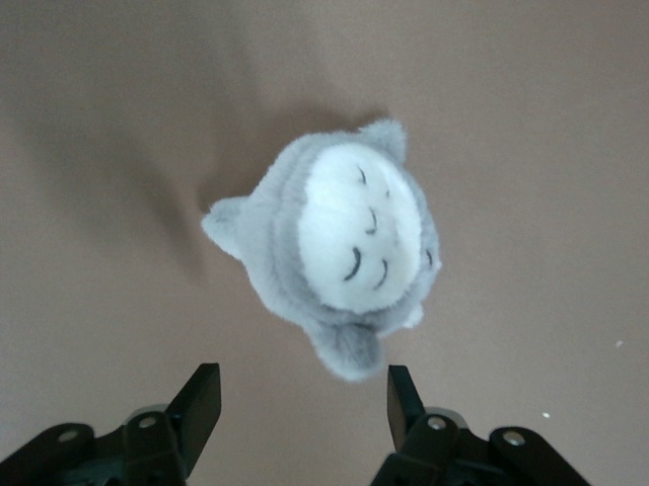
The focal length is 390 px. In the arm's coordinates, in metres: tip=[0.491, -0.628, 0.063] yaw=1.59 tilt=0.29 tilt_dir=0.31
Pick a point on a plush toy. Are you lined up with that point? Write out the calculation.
Plush toy: at (332, 237)
Spot straight below the gripper: (299, 316)
Gap right in the image: about 0.014 m
Gap up in the image: about 0.067 m
Image right, in the arm's axes = (cos(yaw), sin(yaw)) = (cos(1.59), sin(1.59)) = (-0.019, 1.000)
Image up, in the arm's axes = (-sin(yaw), cos(yaw)) = (-1.000, -0.019)
Move = gap right * image right + gap up * image up = 0.014 * (-0.019, 1.000) + 0.067 * (-1.000, -0.019) = (-0.067, 0.013) m
Target = tip + move = (0.491, -0.628) + (-0.067, 0.013) = (0.424, -0.615) m
Length of the move = sqrt((-0.067)^2 + 0.013^2) = 0.068 m
Lined up (within 0.02 m)? 0.068 >= 0.02, so no
